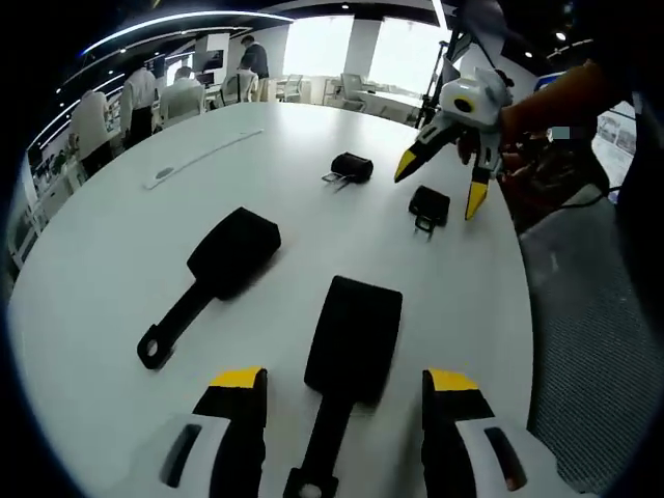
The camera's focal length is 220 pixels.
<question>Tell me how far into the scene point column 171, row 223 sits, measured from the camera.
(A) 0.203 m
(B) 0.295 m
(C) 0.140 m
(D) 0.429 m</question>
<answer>(A)</answer>
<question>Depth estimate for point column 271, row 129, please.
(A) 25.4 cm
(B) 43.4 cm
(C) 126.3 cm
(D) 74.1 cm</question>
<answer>(B)</answer>
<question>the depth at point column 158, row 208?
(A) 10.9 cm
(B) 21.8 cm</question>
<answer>(B)</answer>
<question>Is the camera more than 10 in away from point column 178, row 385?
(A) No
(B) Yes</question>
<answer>(A)</answer>
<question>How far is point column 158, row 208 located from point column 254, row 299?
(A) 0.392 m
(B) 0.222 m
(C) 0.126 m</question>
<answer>(B)</answer>
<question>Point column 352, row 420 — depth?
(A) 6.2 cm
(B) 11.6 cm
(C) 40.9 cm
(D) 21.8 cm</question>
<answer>(B)</answer>
